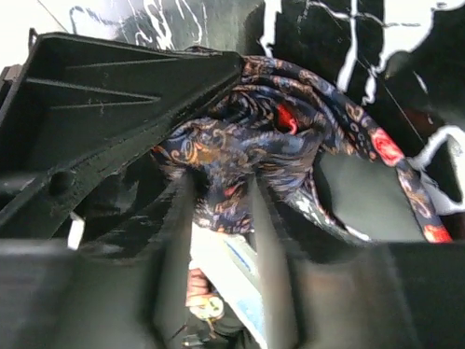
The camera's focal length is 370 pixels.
1. How far must you still advance to be level with the patterned fabric seen at (283, 113), in centimetres?
1.3 centimeters
2. Left or right: which way must the jaws travel to line up with the patterned fabric seen at (283, 113)?
A: left
B: right
B: right
